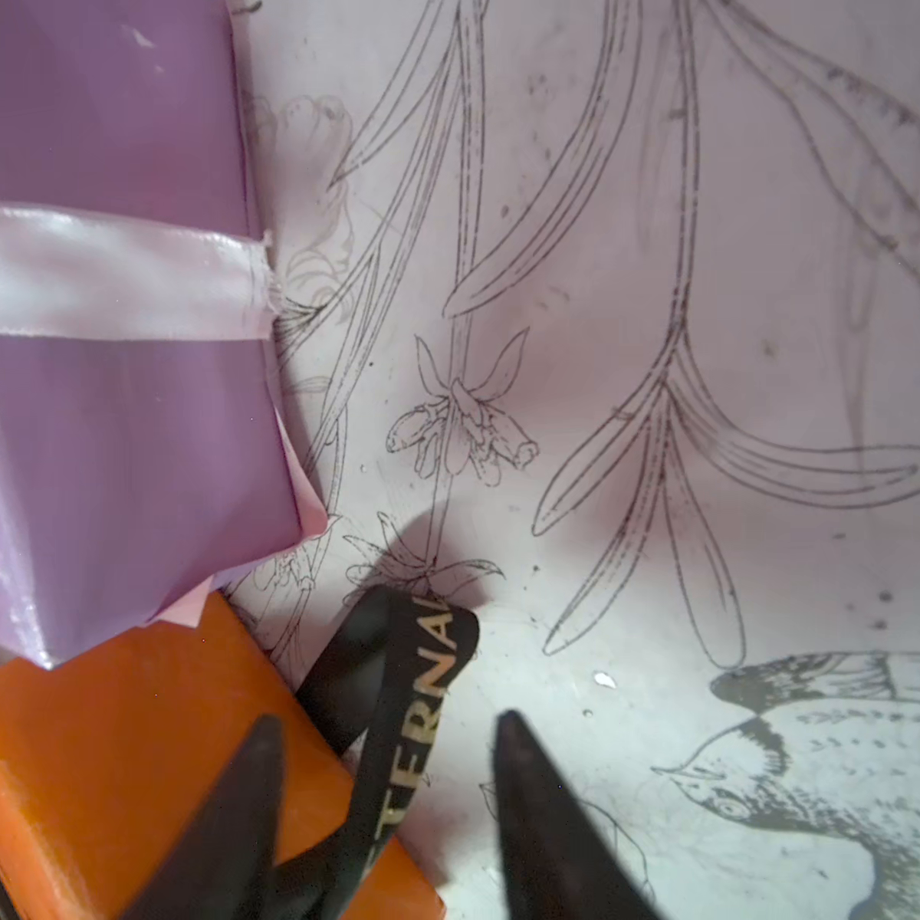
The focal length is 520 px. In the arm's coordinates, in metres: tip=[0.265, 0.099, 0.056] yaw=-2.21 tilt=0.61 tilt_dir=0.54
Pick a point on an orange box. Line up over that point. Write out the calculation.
Orange box: at (88, 749)
Going straight down, the gripper lands at: (460, 654)
Offset right in the picture ≈ -0.088 m
Offset up in the picture ≈ -0.036 m
Picture right, in the arm's axes = (cos(yaw), sin(yaw)) = (cos(-2.21), sin(-2.21)) = (-0.597, -0.803)
Picture up, in the arm's axes = (-sin(yaw), cos(yaw)) = (0.803, -0.597)
Move = offset right × picture right + offset up × picture up = -0.088 × (-0.597, -0.803) + (-0.036) × (0.803, -0.597) = (0.024, 0.092) m
Goal = tip + move = (0.265, 0.099) + (0.024, 0.092) = (0.289, 0.191) m
Length of the move = √(0.024² + 0.092²) = 0.095 m
Lined up already (within 0.02 m)? 0.095 ≥ 0.02, so no
